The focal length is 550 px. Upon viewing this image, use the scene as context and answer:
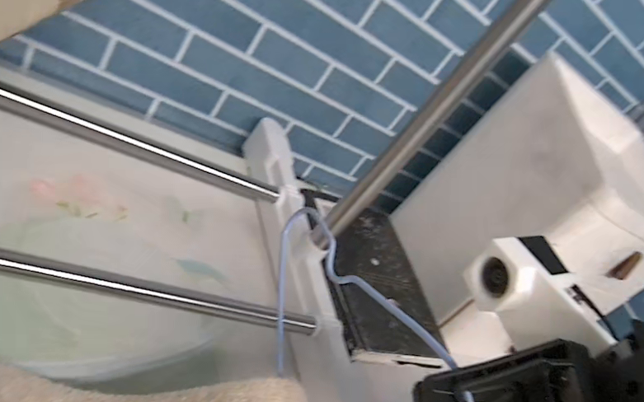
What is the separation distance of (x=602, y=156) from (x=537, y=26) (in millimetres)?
204

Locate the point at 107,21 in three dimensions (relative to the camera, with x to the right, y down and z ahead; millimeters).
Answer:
(-199, -150, 550)

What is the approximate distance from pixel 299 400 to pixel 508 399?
0.468 ft

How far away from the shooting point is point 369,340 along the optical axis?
54.6 cm

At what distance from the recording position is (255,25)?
59.5 cm

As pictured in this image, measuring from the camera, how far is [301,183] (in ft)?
2.271

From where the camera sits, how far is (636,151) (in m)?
0.747

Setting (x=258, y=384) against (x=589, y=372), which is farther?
(x=258, y=384)

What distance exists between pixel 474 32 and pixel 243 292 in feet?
1.309

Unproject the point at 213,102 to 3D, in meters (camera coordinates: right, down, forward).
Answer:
(-0.120, -0.096, 0.642)

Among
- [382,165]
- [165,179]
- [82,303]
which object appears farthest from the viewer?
[165,179]

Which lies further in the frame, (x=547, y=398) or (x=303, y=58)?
(x=303, y=58)

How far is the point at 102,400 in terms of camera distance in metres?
0.305

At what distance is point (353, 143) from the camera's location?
0.742 meters

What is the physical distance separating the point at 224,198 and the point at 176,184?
0.053m

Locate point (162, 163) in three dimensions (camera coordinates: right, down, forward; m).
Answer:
(-0.154, -0.029, 0.546)

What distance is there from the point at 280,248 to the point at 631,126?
1.690 feet

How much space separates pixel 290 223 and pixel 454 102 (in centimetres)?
19.7

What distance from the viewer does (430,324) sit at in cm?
63.2

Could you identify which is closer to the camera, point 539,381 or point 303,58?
point 539,381

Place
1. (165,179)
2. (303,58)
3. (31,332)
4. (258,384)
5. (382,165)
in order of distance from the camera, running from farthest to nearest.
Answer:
1. (303,58)
2. (165,179)
3. (382,165)
4. (31,332)
5. (258,384)

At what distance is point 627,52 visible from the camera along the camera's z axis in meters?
0.769

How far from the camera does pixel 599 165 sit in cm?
55.3
